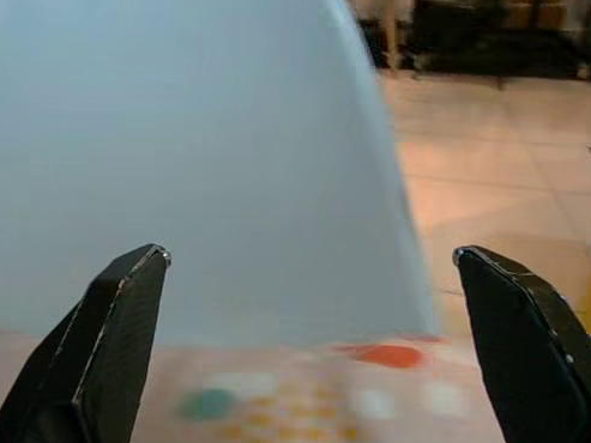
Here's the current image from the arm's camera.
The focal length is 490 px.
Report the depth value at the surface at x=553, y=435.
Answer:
7.6 centimetres.
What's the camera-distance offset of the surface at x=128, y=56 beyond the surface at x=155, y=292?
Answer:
27.7 centimetres.
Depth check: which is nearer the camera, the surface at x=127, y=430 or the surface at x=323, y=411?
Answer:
The surface at x=127, y=430.
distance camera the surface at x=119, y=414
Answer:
7.9 centimetres.
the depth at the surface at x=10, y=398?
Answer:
7.3 centimetres.
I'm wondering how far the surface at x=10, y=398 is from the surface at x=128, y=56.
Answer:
35.9 centimetres.
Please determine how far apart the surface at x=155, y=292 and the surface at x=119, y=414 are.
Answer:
3.1 centimetres.
